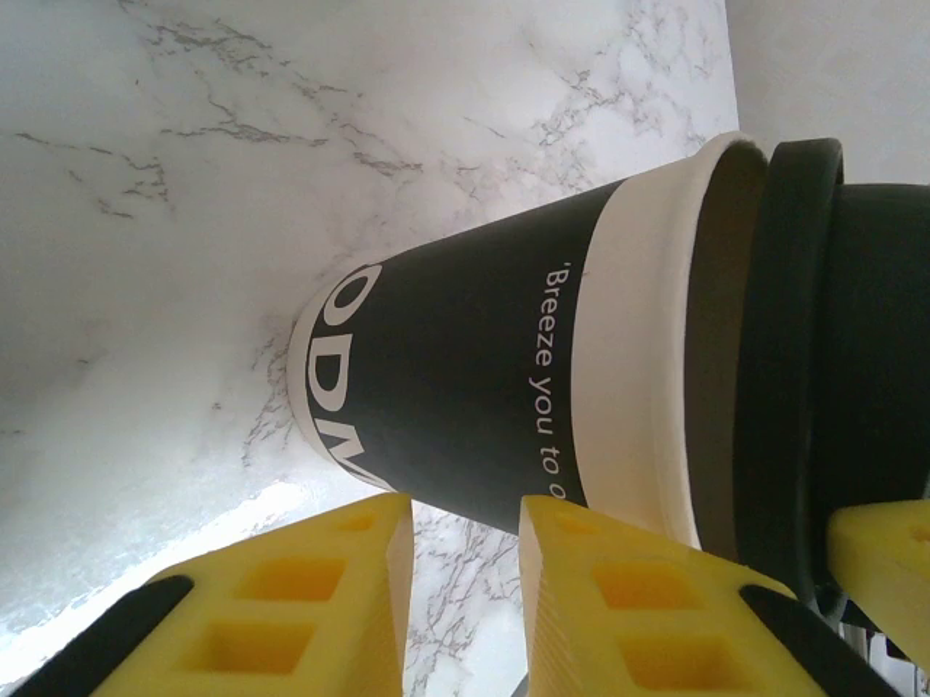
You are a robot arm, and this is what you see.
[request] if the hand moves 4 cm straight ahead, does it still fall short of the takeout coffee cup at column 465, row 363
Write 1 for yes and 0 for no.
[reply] 0
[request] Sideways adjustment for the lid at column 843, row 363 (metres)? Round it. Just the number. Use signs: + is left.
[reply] -0.05
